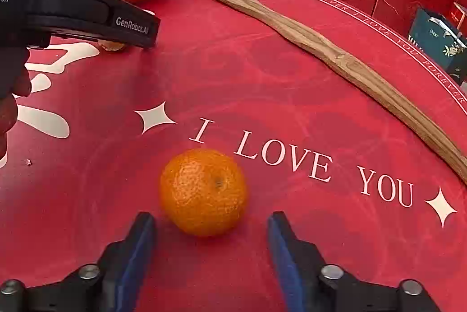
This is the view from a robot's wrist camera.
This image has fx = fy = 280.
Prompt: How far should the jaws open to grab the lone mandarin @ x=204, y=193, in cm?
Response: 3.6 cm.

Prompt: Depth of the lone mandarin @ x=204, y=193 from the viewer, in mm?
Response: 104 mm.

